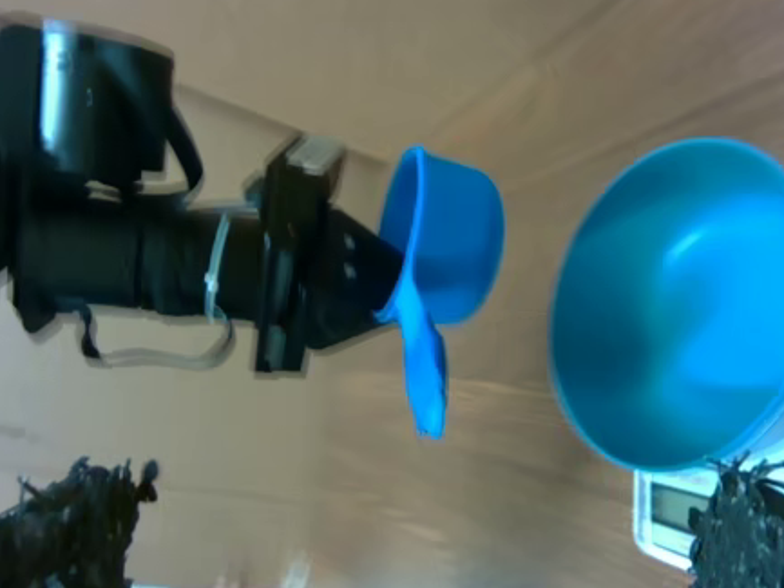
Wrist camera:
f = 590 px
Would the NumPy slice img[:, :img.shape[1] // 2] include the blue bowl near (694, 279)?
no
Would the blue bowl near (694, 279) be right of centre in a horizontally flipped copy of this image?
no
